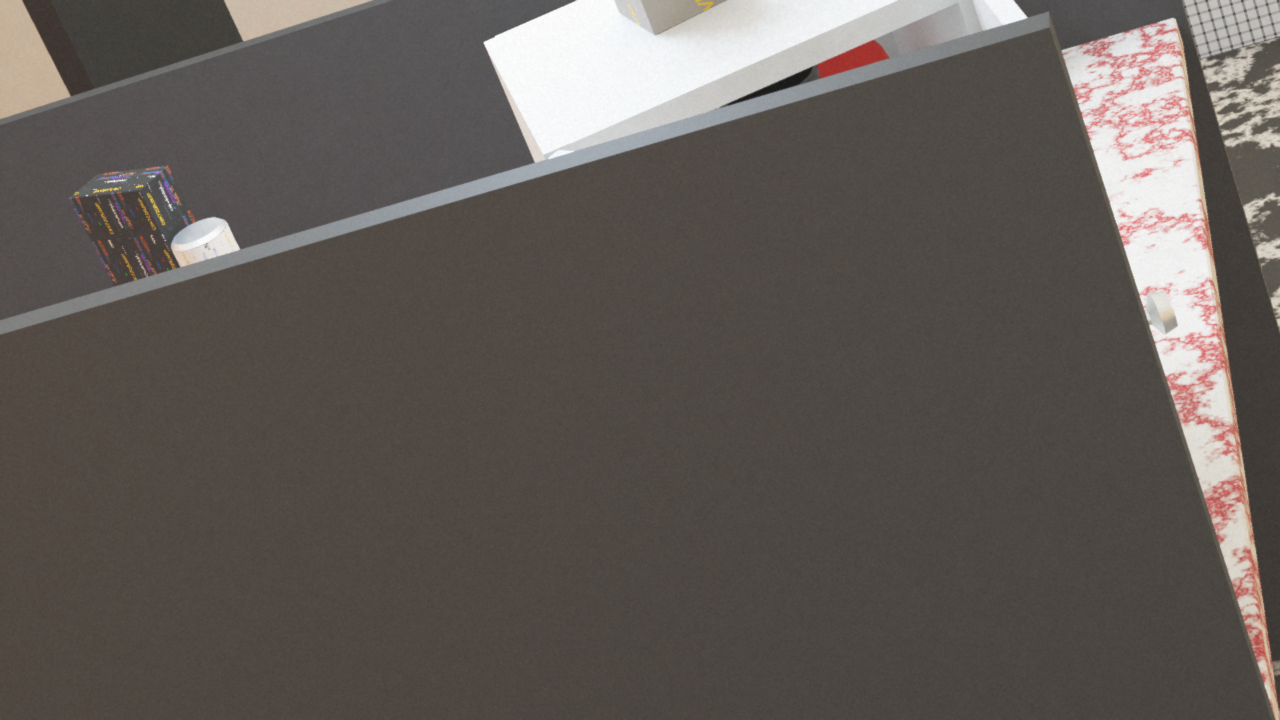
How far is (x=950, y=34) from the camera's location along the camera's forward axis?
1.699 m

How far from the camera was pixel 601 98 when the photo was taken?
1.665 meters

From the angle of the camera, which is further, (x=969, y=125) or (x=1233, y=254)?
(x=1233, y=254)

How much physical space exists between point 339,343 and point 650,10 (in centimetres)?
41.1

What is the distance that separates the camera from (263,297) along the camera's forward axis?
1.406 meters

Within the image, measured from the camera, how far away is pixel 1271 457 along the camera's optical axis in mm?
2762

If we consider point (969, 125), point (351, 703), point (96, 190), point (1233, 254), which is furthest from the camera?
point (1233, 254)

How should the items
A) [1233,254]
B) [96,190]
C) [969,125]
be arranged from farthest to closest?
[1233,254], [96,190], [969,125]

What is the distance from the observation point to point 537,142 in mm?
1638

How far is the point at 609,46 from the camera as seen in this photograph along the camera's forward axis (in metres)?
1.742

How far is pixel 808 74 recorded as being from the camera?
1710 mm

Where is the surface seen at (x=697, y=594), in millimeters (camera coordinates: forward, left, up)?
(1468, -32, -130)

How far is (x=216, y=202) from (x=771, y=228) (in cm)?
150.5

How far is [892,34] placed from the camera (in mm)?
1899

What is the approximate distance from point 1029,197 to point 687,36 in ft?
1.426

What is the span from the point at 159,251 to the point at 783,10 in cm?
83.9

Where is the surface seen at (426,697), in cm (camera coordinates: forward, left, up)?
(152.7, 12.3, -19.5)

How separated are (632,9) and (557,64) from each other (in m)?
0.061

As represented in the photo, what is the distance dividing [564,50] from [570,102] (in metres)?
0.099

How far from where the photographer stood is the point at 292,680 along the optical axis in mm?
1533

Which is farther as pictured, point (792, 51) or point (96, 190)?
point (96, 190)

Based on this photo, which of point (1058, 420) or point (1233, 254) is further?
point (1233, 254)

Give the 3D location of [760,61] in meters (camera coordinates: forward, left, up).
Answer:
(1.623, -0.074, 0.183)
